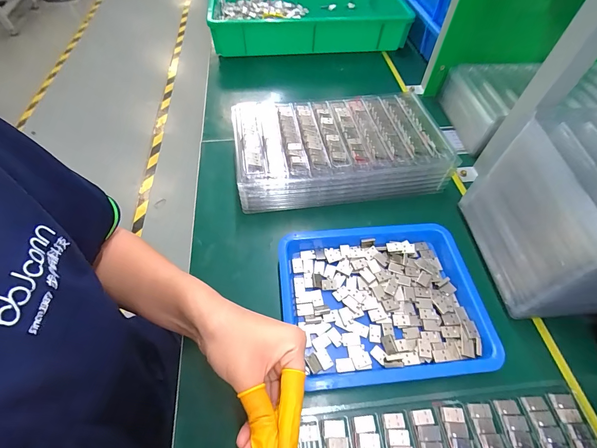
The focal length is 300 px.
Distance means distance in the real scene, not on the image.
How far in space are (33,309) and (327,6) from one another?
3.218 feet

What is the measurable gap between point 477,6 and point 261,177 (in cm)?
47.8

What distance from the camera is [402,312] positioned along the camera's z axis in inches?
13.37

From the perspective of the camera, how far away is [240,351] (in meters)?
0.223

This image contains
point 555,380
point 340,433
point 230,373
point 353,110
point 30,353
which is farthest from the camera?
point 353,110

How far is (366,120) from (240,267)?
11.11 inches

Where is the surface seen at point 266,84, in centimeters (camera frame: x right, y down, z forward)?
(-7.0, -30.6, 66.5)

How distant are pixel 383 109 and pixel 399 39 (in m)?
0.375

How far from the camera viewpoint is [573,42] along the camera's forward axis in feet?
1.047

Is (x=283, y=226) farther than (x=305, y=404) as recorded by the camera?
Yes

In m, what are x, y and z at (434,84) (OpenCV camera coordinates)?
(0.264, -0.272, 0.591)

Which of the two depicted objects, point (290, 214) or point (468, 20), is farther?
point (468, 20)

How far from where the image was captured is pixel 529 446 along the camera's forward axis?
0.274 metres

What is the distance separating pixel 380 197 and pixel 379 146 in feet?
0.240

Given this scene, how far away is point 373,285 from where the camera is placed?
35.9 cm

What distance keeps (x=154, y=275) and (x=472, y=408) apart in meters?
0.329

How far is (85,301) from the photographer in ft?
0.738

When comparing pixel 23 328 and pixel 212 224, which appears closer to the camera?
pixel 23 328

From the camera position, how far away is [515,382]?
310 mm

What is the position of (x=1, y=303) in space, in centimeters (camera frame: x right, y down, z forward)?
(-16.5, 4.5, 17.0)

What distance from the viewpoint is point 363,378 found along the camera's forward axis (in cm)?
28.9

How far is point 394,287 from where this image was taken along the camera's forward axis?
0.356m

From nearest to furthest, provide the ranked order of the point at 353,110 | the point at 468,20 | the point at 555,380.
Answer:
the point at 555,380 < the point at 353,110 < the point at 468,20
